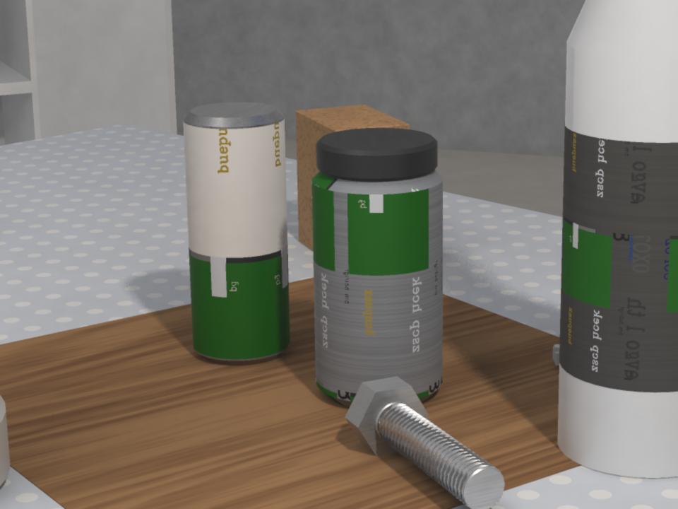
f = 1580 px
How far away from the viewer does the bolt at pixel (410,434) sit?
approximately 691mm
How far off is the jar at pixel (377,261) from whoever took this picture?
approximately 750mm
Does the gap between the lens and the can at pixel (237,232) exceed 2000mm? Return a boolean.
false
Length of the straight line joining the surface at (584,413) and the jar at pixel (377,261)?
approximately 123mm
